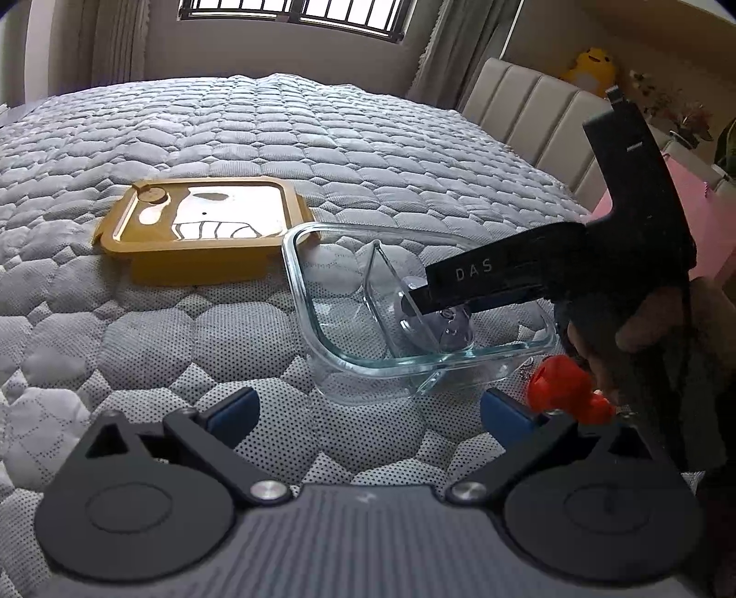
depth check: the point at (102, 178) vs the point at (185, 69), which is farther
The point at (185, 69)
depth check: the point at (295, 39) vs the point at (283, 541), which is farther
The point at (295, 39)
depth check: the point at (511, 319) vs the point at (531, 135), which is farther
The point at (531, 135)
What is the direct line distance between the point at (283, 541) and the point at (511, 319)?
314 millimetres
